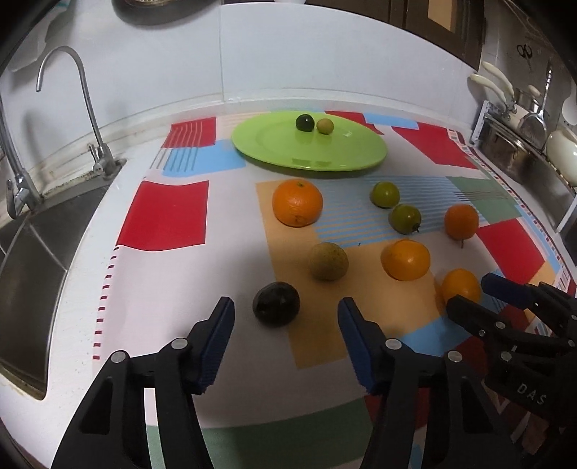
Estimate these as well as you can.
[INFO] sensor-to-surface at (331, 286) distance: 5.9in
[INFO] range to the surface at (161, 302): 5.3in
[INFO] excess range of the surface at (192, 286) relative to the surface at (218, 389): 1.7in
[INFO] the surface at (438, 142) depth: 14.8in
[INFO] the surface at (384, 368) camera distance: 2.6in
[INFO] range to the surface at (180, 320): 5.0in
